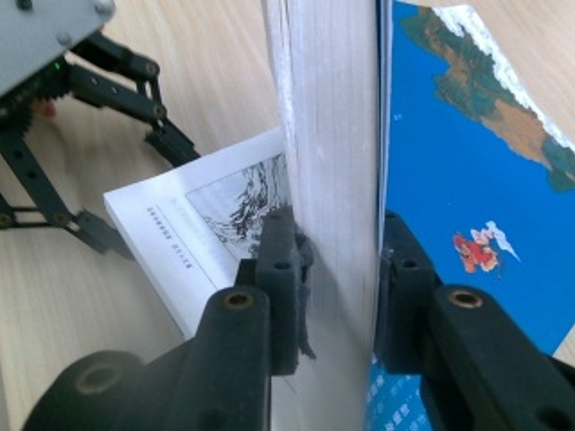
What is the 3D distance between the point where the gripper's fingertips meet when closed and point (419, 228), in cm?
14.6

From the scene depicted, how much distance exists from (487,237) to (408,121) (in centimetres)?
9.3

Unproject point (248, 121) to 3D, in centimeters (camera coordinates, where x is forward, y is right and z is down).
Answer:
(26.4, -2.6, -6.4)

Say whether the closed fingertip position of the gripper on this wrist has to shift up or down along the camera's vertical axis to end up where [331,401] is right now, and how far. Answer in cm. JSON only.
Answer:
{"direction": "down", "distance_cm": 4.2}

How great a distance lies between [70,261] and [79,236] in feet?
0.126

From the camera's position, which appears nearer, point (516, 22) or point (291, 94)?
point (291, 94)

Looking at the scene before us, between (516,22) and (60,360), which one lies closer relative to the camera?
(60,360)

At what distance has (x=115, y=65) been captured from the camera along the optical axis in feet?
0.668

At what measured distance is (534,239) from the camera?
0.239 metres

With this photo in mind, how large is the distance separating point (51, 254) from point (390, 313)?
0.710 ft

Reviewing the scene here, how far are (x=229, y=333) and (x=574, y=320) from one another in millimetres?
243

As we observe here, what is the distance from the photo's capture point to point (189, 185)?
198 millimetres

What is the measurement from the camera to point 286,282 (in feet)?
0.255

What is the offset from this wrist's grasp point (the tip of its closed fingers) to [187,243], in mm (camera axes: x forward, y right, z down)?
(73, -58, 5)

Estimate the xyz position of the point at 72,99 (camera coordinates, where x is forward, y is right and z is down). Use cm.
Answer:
(26.4, -14.4, -7.8)

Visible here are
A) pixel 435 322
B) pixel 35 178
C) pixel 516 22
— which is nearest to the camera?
pixel 435 322

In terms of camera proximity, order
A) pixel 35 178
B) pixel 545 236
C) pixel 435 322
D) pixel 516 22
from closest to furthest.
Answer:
pixel 435 322
pixel 35 178
pixel 545 236
pixel 516 22

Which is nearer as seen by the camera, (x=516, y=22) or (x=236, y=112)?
(x=236, y=112)

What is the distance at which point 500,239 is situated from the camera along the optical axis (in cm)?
23.9

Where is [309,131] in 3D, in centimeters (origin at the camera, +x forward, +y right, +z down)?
(8.8, 0.5, -1.9)

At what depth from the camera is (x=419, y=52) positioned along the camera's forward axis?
28.7 centimetres

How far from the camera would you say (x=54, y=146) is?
251 millimetres

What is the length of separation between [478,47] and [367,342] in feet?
0.931

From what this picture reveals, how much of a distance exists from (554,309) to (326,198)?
20.9 centimetres

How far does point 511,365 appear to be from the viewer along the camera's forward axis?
0.054 meters

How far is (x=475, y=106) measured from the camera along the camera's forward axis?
273 mm

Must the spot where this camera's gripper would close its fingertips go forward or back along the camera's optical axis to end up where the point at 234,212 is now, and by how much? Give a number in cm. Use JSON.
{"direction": "forward", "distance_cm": 8.6}
